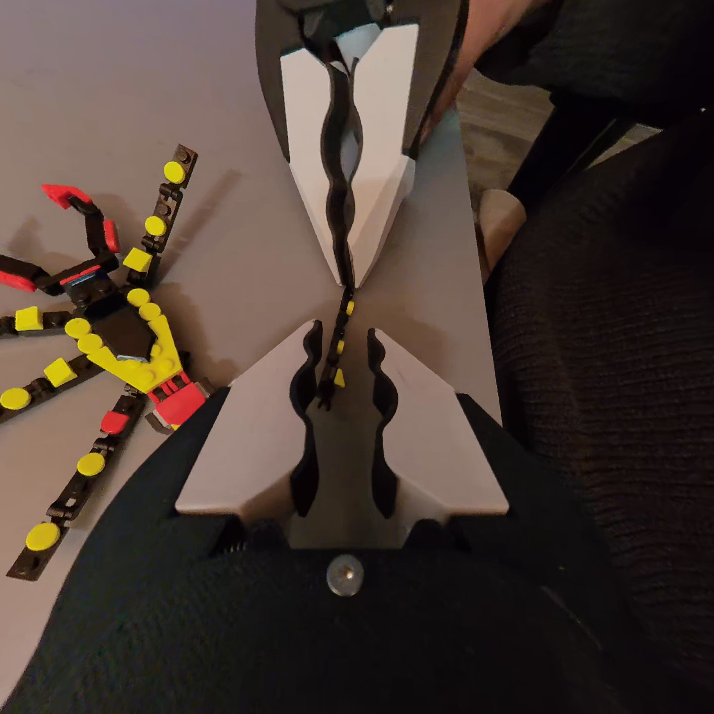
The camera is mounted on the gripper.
Give the depth of point (x=503, y=225) relative to the camera.
A. 27.4 cm
B. 18.3 cm
Answer: A.
Which object lies further away from the lens, point (x=494, y=530) or point (x=160, y=179)?
A. point (x=160, y=179)
B. point (x=494, y=530)
Answer: A.
Tell me the distance from the camera to point (x=404, y=463).
A. 7.3 cm
B. 4.2 cm
Answer: A.
Give me the depth of point (x=491, y=494).
A. 3.0 cm
B. 6.7 cm
C. 0.6 cm
D. 1.4 cm
Answer: B.
How far is point (x=250, y=525) from me, looking through this camera?
A. 18.5 cm
B. 10.7 cm
C. 6.2 cm
D. 32.0 cm
Answer: C.
How far does the camera sit from point (x=272, y=515)?
A. 2.3 cm
B. 4.6 cm
C. 3.3 cm
D. 6.5 cm
Answer: D.
